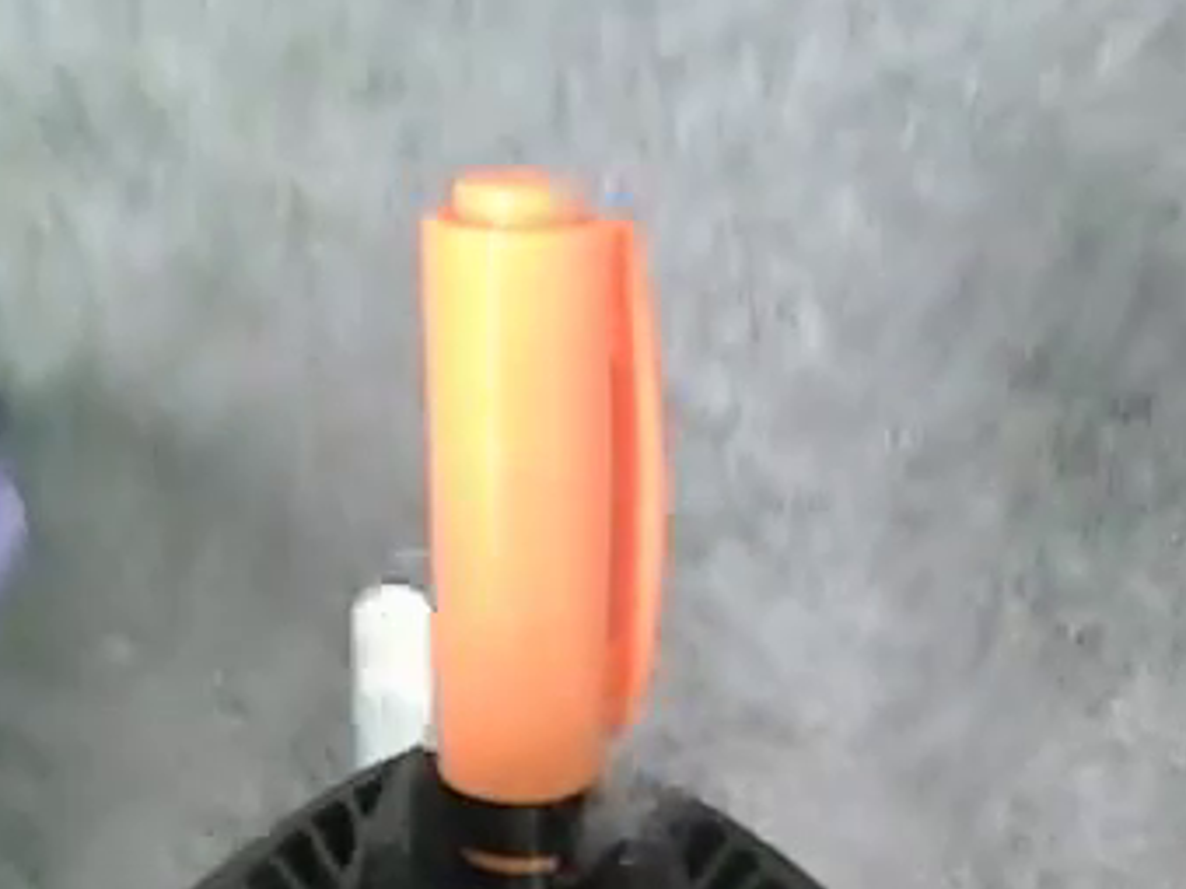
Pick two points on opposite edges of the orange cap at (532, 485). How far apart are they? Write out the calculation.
Real size ≈ 1.9 cm
Endpoints: (428, 488), (662, 482)
Size in pixels = sqrt((662 - 428)^2 + (488 - 482)^2) = 234 px
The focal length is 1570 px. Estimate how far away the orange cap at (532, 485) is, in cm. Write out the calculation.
Depth = focal length * real size / size in pixels = 1570 * 1.9 / 234 = 12.7 cm
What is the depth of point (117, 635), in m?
0.249
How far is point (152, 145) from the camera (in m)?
0.249
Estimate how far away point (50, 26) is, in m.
0.249
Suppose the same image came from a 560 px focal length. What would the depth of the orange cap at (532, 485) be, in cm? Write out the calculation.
Depth = focal length * real size / size in pixels = 560 * 1.9 / 234 = 4.5 cm
